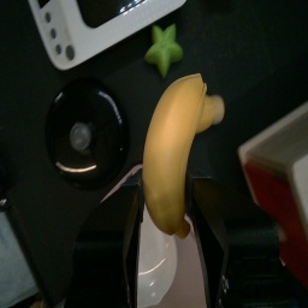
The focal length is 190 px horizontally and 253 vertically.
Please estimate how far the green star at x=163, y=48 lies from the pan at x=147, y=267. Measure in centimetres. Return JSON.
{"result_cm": 21.1}

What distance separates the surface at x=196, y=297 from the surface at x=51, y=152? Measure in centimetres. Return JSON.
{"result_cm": 24.5}

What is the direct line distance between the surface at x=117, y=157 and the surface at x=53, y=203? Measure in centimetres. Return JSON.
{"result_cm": 10.8}

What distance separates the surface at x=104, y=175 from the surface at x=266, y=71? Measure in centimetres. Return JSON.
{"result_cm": 24.1}

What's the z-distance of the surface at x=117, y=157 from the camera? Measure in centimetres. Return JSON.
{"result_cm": 23.0}

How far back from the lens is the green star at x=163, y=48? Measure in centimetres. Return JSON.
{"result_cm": 22.6}

